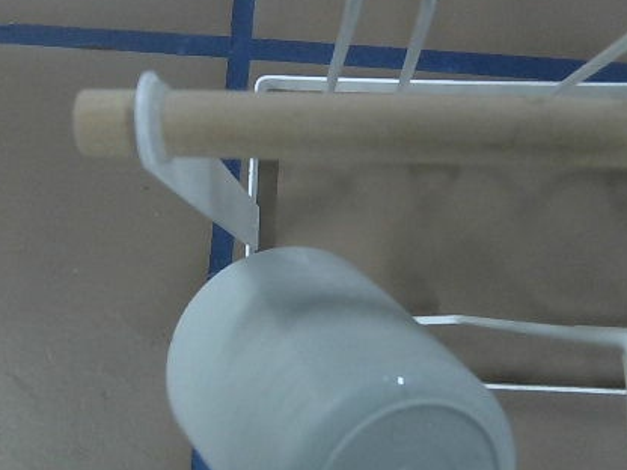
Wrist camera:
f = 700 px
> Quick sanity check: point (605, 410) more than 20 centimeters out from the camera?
Yep
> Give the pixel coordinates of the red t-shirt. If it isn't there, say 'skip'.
skip
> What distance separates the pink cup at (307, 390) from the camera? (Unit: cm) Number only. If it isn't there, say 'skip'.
skip
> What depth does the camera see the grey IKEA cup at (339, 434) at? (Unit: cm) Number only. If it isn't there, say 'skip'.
15.6
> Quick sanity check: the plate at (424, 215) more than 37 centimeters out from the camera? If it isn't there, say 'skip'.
skip
